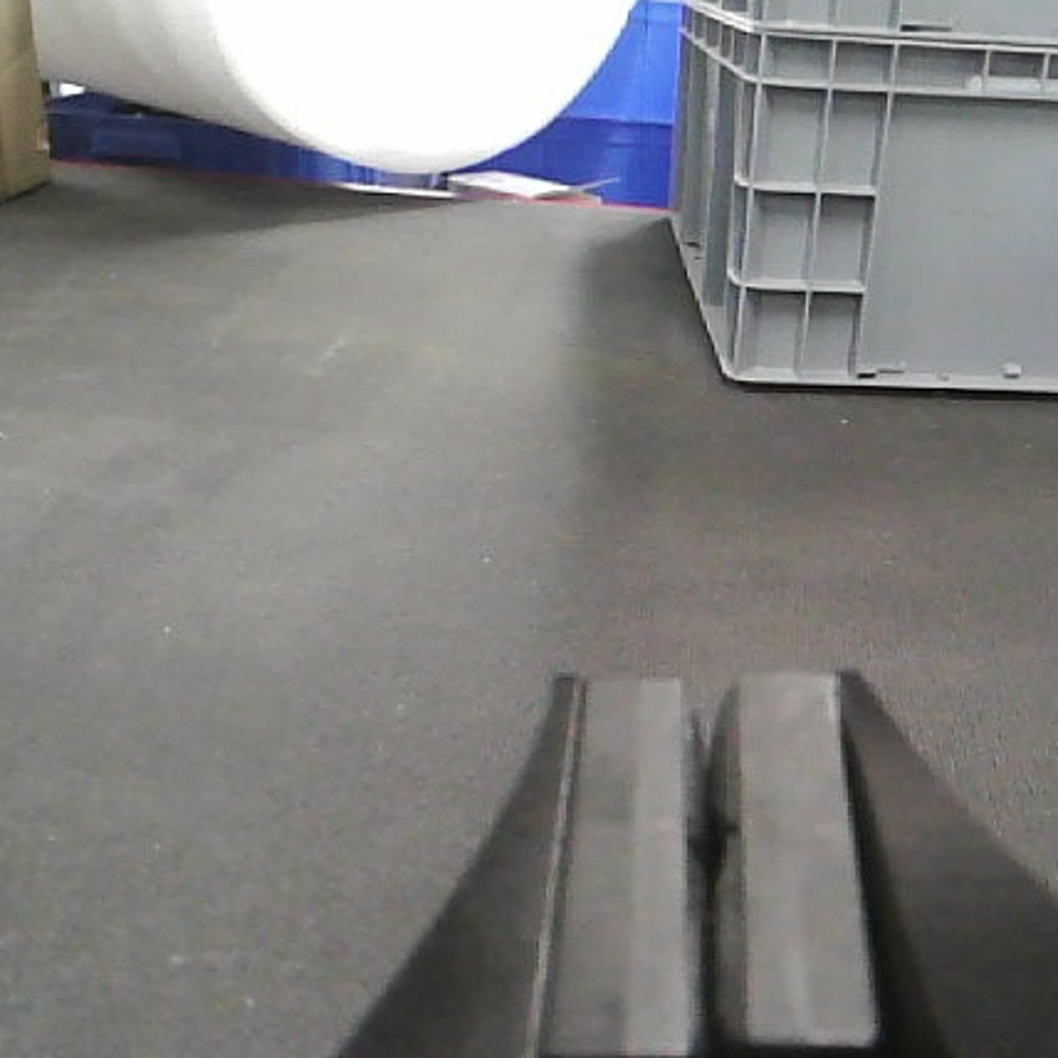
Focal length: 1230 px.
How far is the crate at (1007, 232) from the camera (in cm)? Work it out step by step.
True span ≈ 22.6 cm
Edge pixels: (993, 389), (1025, 47)
Span in pixels = √((1025 − 993)² + (389 − 47)²) = 343 px
Depth = focal length × true span ÷ span in pixels = 1230 × 22.6 ÷ 343 = 81.0 cm
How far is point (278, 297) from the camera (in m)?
0.98
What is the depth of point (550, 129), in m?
1.68
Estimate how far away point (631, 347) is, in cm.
91.7
